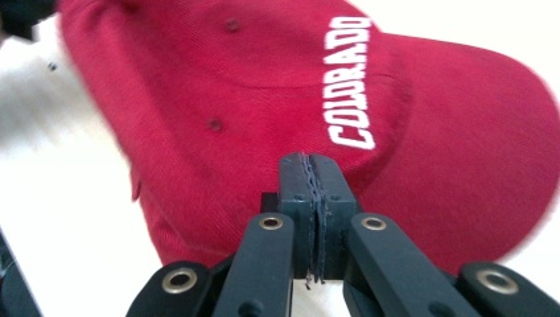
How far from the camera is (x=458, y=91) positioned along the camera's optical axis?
17.3cm

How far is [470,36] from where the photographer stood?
20.3 cm

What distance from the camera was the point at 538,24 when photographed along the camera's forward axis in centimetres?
20.0

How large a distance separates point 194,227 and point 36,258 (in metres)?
0.12

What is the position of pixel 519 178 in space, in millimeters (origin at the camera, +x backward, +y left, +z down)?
(-139, -117, 10)

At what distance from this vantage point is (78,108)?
223 millimetres

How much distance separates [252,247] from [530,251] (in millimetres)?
129

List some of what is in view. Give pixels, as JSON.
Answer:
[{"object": "white lettering", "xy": [350, 82]}]

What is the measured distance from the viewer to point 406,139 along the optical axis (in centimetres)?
16.1

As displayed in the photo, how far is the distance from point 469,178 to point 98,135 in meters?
0.24

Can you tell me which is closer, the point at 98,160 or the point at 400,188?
the point at 400,188

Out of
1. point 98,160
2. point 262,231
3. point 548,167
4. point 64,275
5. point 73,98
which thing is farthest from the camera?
point 73,98

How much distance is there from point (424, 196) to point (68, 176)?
0.721ft

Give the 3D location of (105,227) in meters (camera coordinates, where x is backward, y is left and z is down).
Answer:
(-0.169, 0.104, 0.041)

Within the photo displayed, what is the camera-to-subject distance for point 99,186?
18.4 cm

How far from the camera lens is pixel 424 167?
151mm

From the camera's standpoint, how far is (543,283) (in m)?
0.13

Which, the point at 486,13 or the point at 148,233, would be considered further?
the point at 486,13
